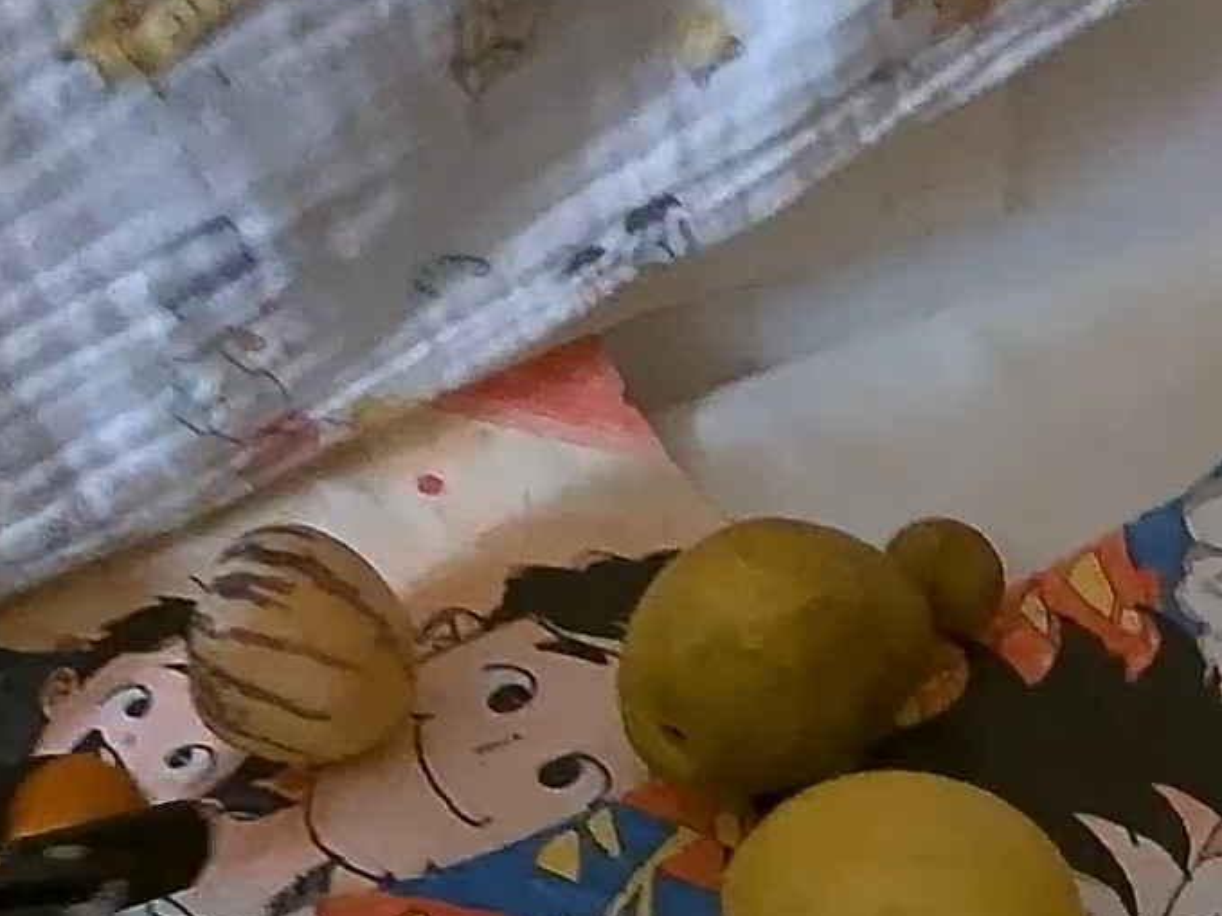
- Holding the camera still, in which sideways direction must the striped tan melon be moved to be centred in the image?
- Right.
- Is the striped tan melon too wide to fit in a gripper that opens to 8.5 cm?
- No.
